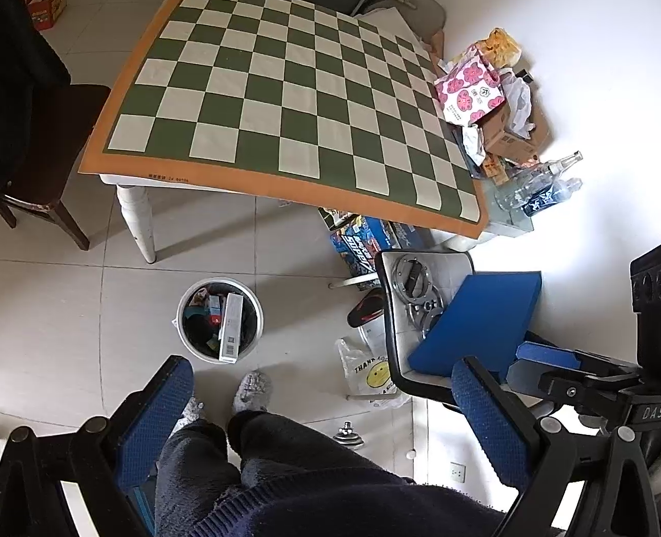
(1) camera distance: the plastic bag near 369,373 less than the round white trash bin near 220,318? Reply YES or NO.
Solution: NO
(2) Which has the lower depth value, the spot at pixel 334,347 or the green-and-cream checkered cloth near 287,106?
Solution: green-and-cream checkered cloth near 287,106
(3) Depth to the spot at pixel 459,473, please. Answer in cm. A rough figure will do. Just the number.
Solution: 105
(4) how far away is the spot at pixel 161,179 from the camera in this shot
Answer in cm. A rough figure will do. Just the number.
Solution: 41
